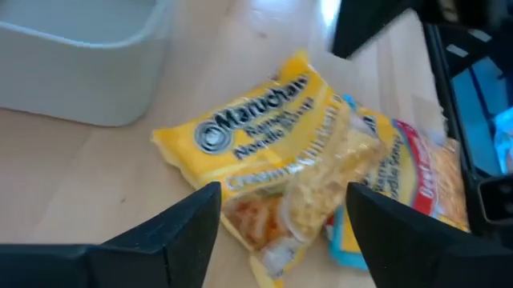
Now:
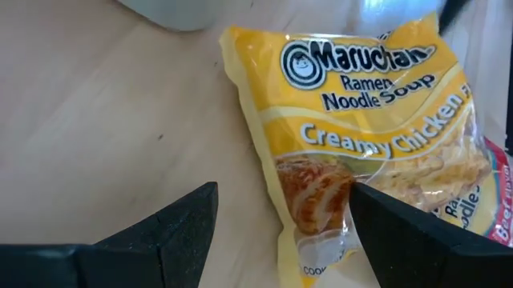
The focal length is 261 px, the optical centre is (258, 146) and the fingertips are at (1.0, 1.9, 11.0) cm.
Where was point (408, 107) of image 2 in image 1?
[302, 128]
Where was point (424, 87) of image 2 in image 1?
[308, 109]
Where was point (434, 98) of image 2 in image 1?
[316, 114]
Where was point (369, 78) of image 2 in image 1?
[269, 118]
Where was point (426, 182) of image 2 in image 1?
[336, 177]
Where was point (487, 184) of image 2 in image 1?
[404, 156]
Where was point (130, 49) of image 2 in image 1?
[90, 149]
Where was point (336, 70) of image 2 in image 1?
[239, 126]
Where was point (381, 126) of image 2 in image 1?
[288, 150]
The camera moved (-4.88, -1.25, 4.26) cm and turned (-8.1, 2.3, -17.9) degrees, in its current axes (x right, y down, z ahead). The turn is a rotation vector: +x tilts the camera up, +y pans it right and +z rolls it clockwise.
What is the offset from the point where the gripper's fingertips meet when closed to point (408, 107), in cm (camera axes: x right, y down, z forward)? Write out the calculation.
Match in image 1: (302, 128)
Lens distortion: small
Without the rotation = (302, 128) rotated by (8.1, -2.3, 17.9) degrees = (301, 104)
Shift in x = 301 − 408 = -107 px
Pixels from centre = 301 − 258 = 43 px
Depth = (focal length × move right − pixels from centre × move ahead) / shift = (261 × (-4.88) − 43 × 4.26) / (-107) = (-1273.68 − 183.18) / (-107) = -1456.86 / (-107) = 13.6 cm
Right of the camera = (x − centre x) × depth / focal length = (408 − 258) × 13.6 / 261 = 7.8 cm
Down from the camera = (y − centre y) × depth / focal length = (107 − 146) × 13.6 / 261 = -2.0 cm
Offset = (right, down, depth) − fingertips = (7.8, -2.0, 13.6) − (1.0, 1.9, 11.0) = (6.8, -3.9, 2.6) cm
Between the fingers? no
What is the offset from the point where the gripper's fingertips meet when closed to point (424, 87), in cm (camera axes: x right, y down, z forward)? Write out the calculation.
Match in image 1: (308, 109)
Lens distortion: small
Without the rotation = (308, 109) rotated by (8.1, -2.3, 17.9) degrees = (313, 87)
Shift in x = 313 − 424 = -111 px
Pixels from centre = 313 − 258 = 55 px
Depth = (focal length × move right − pixels from centre × move ahead) / shift = (261 × (-4.88) − 55 × 4.26) / (-111) = (-1273.68 − 234.3) / (-111) = -1507.98 / (-111) = 13.6 cm
Right of the camera = (x − centre x) × depth / focal length = (424 − 258) × 13.6 / 261 = 8.6 cm
Down from the camera = (y − centre y) × depth / focal length = (87 − 146) × 13.6 / 261 = -3.1 cm
Offset = (right, down, depth) − fingertips = (8.6, -3.1, 13.6) − (1.0, 1.9, 11.0) = (7.6, -5.0, 2.6) cm
Between the fingers? no
